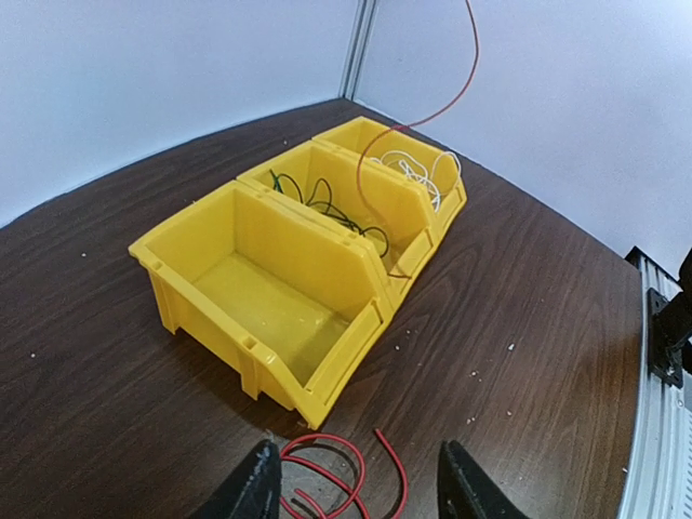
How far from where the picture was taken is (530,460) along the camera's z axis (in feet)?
0.84

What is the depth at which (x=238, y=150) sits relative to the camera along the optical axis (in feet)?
1.62

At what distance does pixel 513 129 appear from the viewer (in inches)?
24.08

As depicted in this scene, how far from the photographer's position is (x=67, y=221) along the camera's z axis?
331 millimetres

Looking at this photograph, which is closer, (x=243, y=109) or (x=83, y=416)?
(x=83, y=416)

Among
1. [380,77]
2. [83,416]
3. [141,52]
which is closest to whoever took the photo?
[83,416]

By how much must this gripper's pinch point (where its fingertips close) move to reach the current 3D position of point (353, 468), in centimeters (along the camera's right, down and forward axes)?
(-0.3, 8.8, 14.0)

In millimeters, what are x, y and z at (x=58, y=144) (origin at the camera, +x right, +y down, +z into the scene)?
(-385, -163, 344)

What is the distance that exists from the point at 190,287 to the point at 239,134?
397 mm

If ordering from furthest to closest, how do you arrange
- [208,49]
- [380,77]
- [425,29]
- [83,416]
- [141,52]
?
[380,77]
[425,29]
[208,49]
[141,52]
[83,416]

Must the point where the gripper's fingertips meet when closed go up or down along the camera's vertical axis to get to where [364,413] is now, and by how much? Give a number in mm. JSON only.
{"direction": "down", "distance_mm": 58}

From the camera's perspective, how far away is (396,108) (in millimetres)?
733

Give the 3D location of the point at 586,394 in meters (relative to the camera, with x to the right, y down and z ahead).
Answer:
(0.243, 0.130, 0.315)

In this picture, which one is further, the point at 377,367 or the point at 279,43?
the point at 279,43

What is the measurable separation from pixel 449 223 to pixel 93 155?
48.4 centimetres

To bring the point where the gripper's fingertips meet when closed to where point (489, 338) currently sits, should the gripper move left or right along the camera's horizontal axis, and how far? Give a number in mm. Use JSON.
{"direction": "right", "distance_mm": 133}

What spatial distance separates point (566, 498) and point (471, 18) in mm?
734

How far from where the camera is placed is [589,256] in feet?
1.66

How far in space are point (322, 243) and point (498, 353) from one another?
0.20 meters

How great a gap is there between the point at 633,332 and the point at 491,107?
0.47 m

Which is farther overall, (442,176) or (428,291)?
(442,176)

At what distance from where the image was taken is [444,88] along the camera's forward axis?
649 mm

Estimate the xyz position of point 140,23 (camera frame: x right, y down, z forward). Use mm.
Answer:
(-280, -321, 340)

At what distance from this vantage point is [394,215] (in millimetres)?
383

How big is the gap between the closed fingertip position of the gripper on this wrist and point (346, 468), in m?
0.17

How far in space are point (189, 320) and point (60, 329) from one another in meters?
0.14

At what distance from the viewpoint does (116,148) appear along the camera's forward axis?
1.389ft
